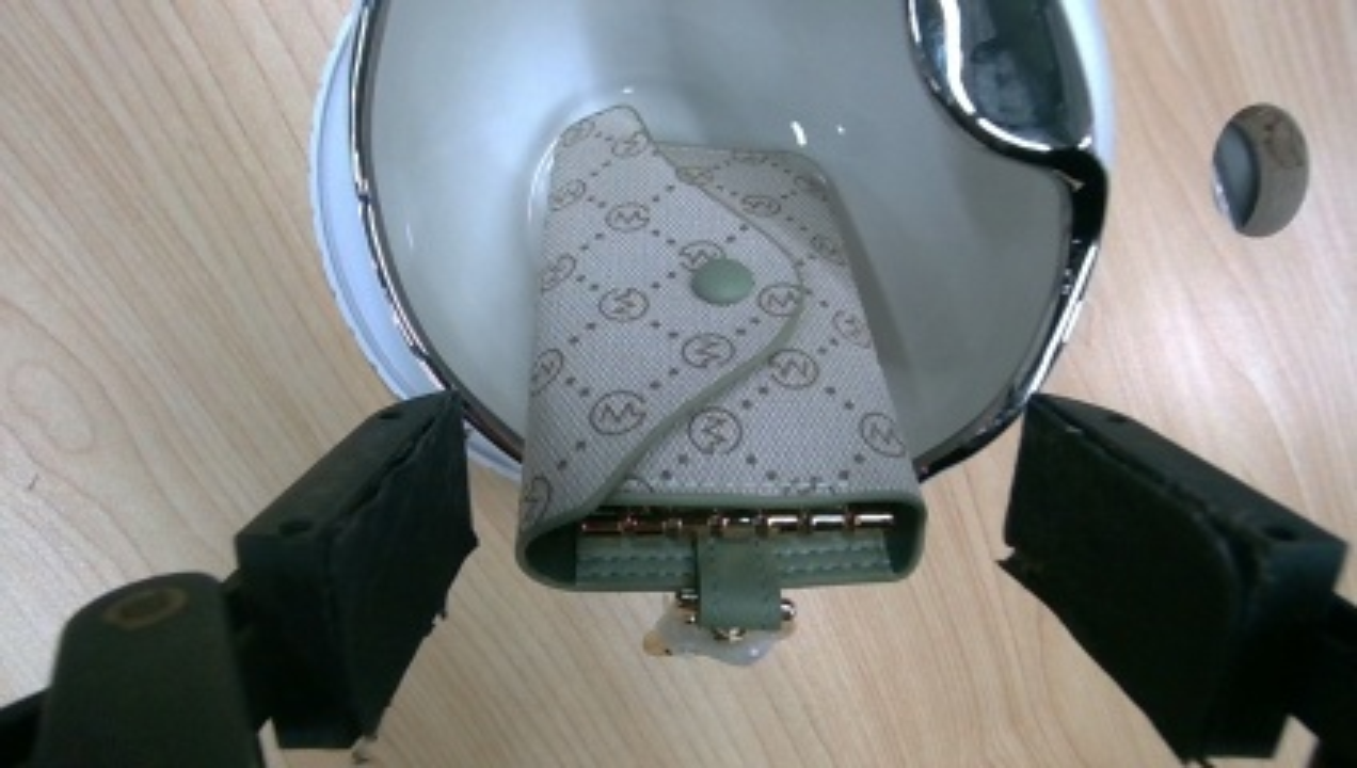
1. I'd like to know the width of the beige patterned key pouch seen at column 721, row 484. A rough figure will do. Reply in plain English.
Maybe 6 centimeters.
2. What's the range from the camera to the beige patterned key pouch seen at column 721, row 484? A rough figure will do. Reply in plain English.
About 10 centimeters from the camera.
3. Give the depth of the white bowl seen at column 948, row 123 relative to the camera. A rough figure will do. Reply in plain English.
10 centimeters, roughly.
